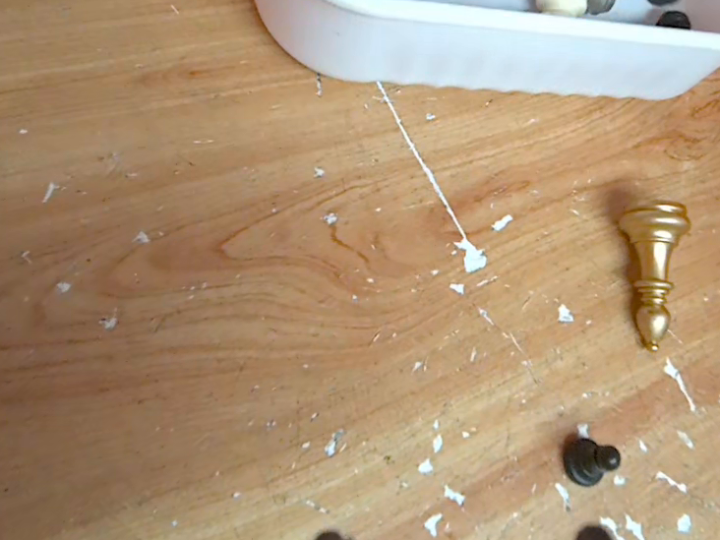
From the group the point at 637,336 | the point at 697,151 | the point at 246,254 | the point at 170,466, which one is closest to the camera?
the point at 170,466

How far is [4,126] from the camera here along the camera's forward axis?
0.792 feet

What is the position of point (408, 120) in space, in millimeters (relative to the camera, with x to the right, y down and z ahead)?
(22, -60, 275)

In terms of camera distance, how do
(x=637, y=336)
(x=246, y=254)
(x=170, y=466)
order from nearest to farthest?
(x=170, y=466) < (x=246, y=254) < (x=637, y=336)

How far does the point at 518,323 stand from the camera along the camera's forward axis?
0.258m

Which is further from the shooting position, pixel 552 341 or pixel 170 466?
pixel 552 341

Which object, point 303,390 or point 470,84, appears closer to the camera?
point 303,390

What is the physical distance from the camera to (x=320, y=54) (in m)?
0.250

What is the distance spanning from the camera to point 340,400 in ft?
0.776

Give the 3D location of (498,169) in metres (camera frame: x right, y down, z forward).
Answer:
(0.061, -0.041, 0.277)

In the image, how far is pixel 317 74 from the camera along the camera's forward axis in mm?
272

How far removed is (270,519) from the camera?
0.729ft

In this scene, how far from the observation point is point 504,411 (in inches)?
9.72

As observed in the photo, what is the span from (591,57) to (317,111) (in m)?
0.113

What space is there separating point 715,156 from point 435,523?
0.214m

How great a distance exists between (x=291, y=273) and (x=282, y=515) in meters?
0.074

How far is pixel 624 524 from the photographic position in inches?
9.58

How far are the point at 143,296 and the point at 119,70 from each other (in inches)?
3.24

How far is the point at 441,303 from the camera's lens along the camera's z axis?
0.835 feet

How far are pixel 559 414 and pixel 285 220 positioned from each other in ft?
0.406

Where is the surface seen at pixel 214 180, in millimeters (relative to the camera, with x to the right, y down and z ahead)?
(-51, -32, 250)

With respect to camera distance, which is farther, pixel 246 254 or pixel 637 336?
pixel 637 336

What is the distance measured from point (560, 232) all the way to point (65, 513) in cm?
19.5
